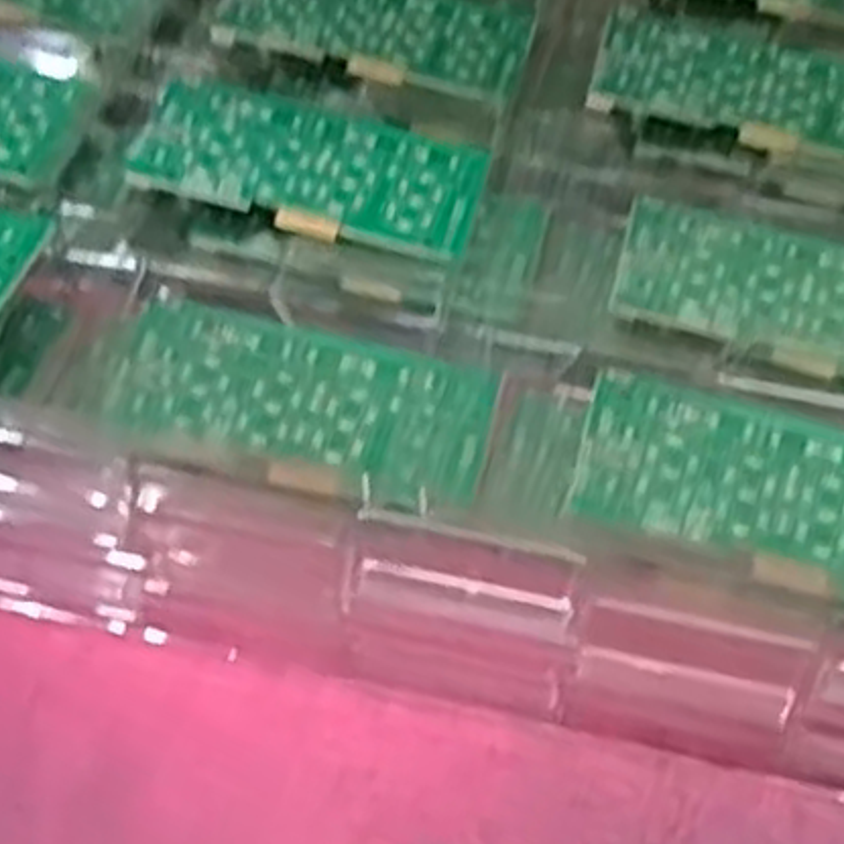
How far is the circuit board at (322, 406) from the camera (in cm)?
34.0
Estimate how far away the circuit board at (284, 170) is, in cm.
37.5
